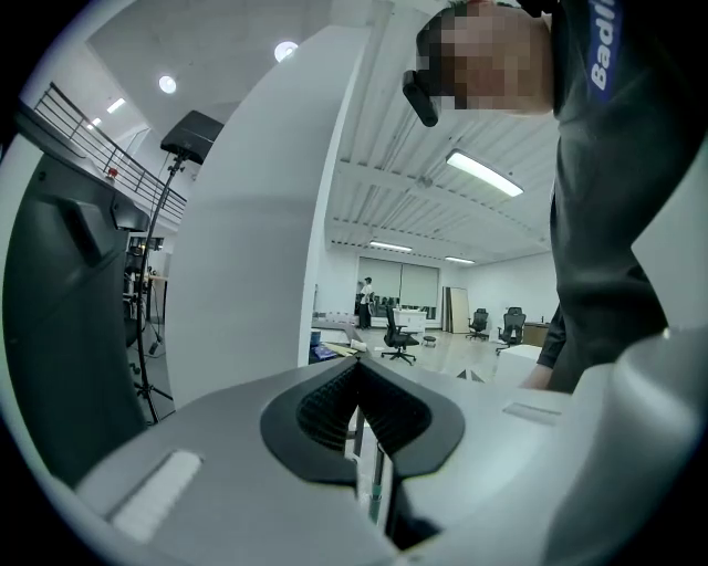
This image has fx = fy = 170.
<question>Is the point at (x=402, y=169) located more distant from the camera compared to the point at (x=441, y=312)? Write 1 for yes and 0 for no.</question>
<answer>0</answer>
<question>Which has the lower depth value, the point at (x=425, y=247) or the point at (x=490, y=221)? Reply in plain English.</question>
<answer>The point at (x=490, y=221) is in front.</answer>
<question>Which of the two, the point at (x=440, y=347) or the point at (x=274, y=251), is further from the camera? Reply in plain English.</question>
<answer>The point at (x=440, y=347) is further.</answer>
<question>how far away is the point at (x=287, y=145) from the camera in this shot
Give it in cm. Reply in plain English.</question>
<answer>24 centimeters from the camera.</answer>
